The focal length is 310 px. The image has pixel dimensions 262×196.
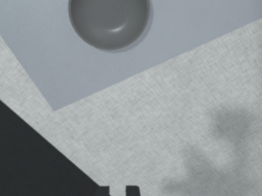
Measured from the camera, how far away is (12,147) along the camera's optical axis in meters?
1.65

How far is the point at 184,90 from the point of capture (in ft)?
1.53

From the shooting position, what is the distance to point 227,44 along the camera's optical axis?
1.431ft

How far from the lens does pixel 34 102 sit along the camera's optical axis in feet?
1.52

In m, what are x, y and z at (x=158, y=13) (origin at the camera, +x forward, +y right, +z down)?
(0.411, 0.036, -0.111)

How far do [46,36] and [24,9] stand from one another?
0.04m

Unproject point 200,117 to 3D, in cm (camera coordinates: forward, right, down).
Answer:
(49.3, 11.0, 3.2)

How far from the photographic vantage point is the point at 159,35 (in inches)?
16.72

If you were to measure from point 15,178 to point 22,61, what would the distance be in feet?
4.99

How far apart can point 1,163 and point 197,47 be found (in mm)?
1580

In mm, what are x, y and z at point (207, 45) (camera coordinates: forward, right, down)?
(436, 106, -73)

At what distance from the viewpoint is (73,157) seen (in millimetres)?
520

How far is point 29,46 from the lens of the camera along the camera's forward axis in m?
0.42

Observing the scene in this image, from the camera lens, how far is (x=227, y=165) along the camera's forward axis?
545 millimetres

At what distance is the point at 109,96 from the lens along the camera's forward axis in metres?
0.47
